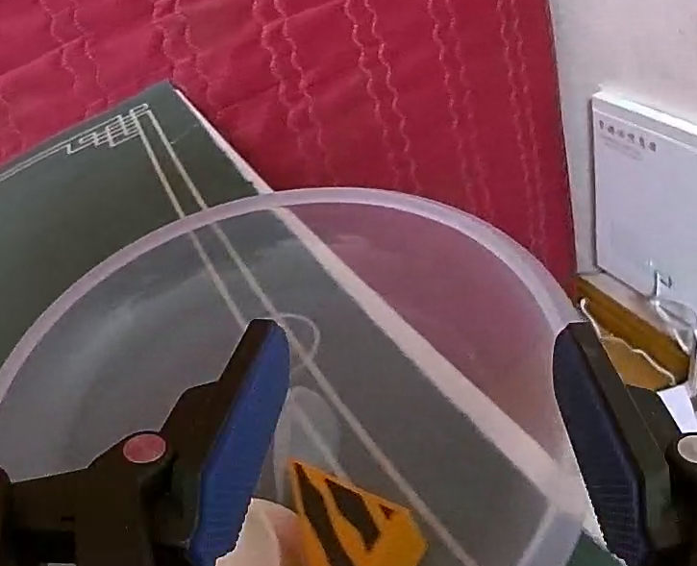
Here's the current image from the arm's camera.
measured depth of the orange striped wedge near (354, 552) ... 0.138 m
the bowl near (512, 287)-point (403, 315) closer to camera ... the bowl near (512, 287)
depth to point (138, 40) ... 0.508 m
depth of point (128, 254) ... 0.260 m
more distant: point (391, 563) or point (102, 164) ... point (102, 164)
